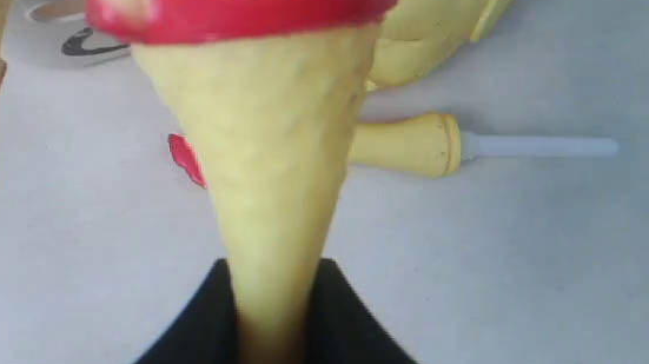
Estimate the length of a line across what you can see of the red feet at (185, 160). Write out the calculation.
Physical size ≈ 3.0 cm
Edge pixels: (174, 134), (194, 182)
Size in the image = √((194 - 174)² + (182 - 134)²) = 52 px
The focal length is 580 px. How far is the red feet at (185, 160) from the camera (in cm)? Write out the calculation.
Distance = focal length · physical size / size in the image = 580 · 3.0 / 52 = 33.5 cm
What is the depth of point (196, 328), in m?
0.087
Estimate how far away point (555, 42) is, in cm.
39.5
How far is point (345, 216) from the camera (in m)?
0.355
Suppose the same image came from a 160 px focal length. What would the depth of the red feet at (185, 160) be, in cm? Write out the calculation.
Distance = focal length · physical size / size in the image = 160 · 3.0 / 52 = 9.2 cm
